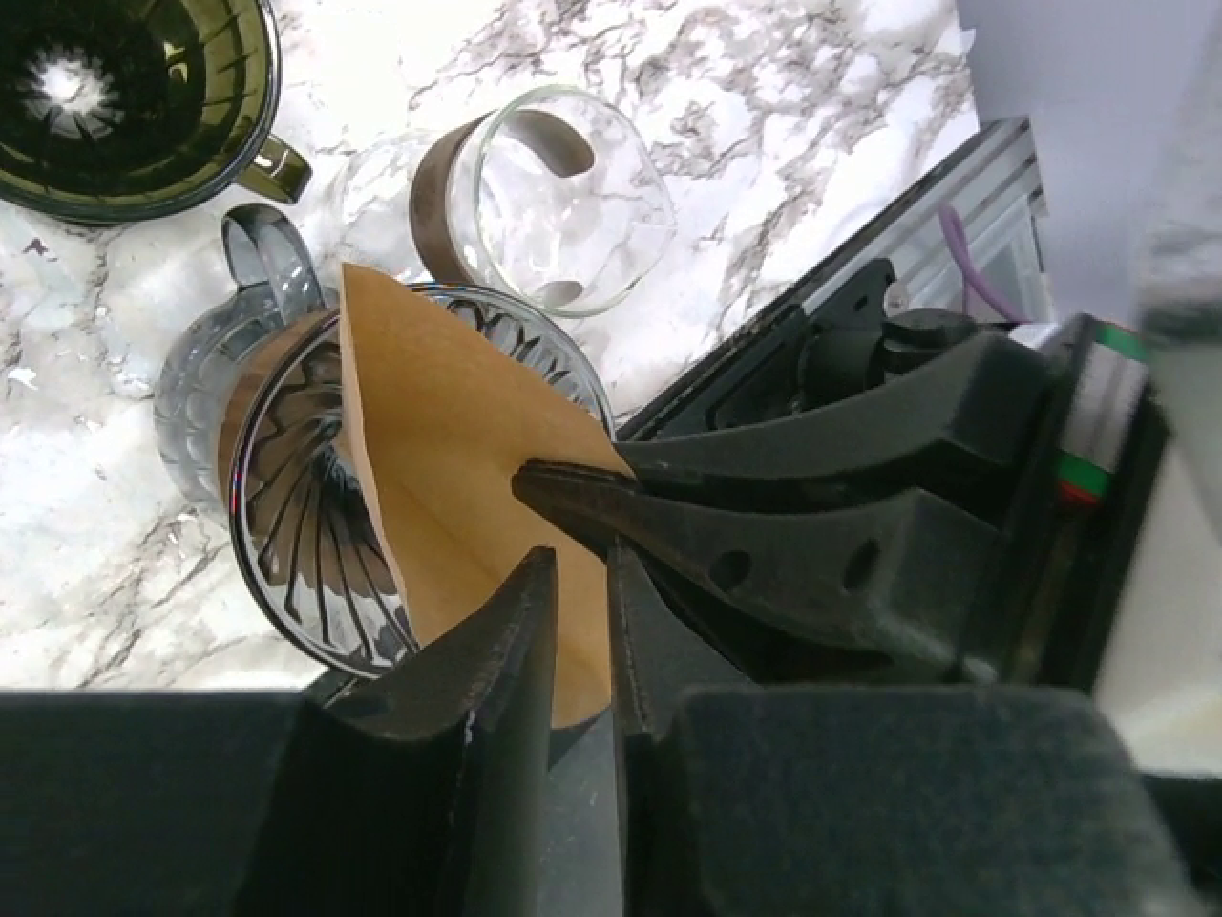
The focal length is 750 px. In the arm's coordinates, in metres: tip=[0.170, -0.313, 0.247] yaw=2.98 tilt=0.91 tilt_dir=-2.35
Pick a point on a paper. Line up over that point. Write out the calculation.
Paper: pixel (443, 415)
Spot straight below the gripper: (583, 562)
Gap right in the image ≈ -0.012 m
Gap up in the image ≈ 0.027 m
Image right, in the arm's axes = (cos(yaw), sin(yaw)) = (cos(2.98), sin(2.98)) = (-0.987, 0.161)
Image up, in the arm's axes = (-sin(yaw), cos(yaw)) = (-0.161, -0.987)
Move = gap right × image right + gap up × image up = -0.012 × (-0.987, 0.161) + 0.027 × (-0.161, -0.987) = (0.007, -0.029) m
Goal = tip + move = (0.170, -0.313) + (0.007, -0.029) = (0.177, -0.342) m
Distance to move = √(0.007² + (-0.029)²) = 0.030 m
Already lined up (within 0.02 m)? 0.030 ≥ 0.02, so no
